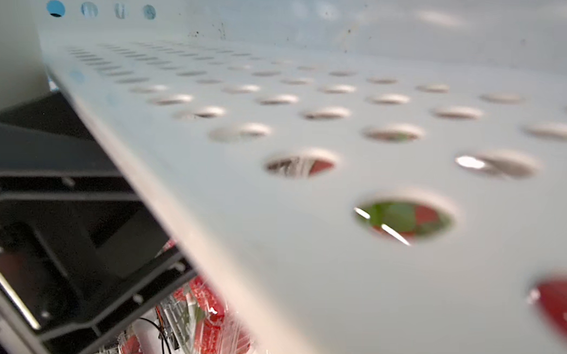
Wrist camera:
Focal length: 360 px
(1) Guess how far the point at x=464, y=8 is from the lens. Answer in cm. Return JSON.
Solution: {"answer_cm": 8.8}
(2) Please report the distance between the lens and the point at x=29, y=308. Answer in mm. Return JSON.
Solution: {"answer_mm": 106}
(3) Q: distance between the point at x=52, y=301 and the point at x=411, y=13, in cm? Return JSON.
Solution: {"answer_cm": 12.6}
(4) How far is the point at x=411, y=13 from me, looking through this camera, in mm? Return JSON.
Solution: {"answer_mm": 100}
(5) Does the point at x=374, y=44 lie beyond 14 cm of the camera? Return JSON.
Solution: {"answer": false}
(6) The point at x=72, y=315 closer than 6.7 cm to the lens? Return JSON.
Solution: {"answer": false}
